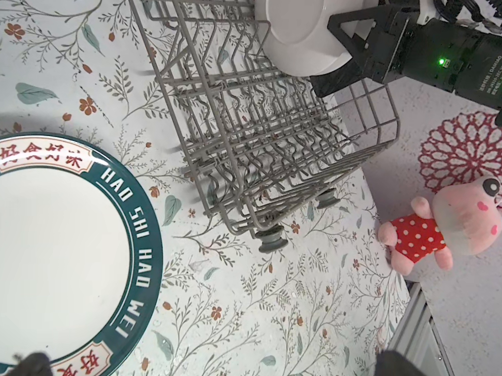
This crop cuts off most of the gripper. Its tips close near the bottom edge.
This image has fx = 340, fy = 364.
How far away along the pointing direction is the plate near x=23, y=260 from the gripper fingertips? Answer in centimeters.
13.1 cm
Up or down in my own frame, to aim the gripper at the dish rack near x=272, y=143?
down
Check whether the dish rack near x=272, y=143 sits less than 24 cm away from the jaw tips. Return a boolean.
false
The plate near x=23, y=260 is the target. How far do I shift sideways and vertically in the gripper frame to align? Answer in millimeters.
left by 145 mm / down by 73 mm
